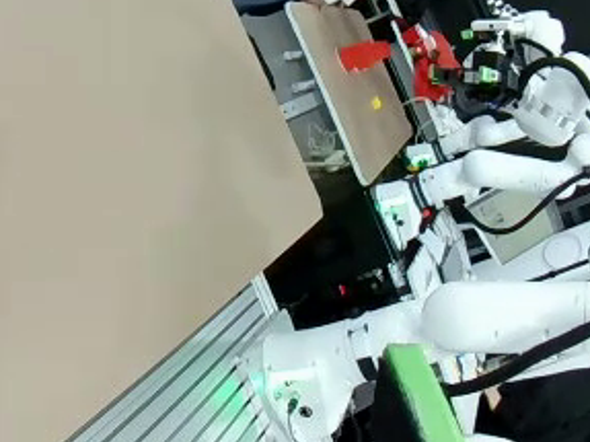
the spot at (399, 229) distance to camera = 251 cm
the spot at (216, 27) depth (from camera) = 120 cm
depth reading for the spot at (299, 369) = 120 cm
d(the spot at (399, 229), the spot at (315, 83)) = 57 cm
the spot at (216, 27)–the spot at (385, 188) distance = 145 cm
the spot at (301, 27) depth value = 237 cm
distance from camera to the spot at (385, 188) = 256 cm
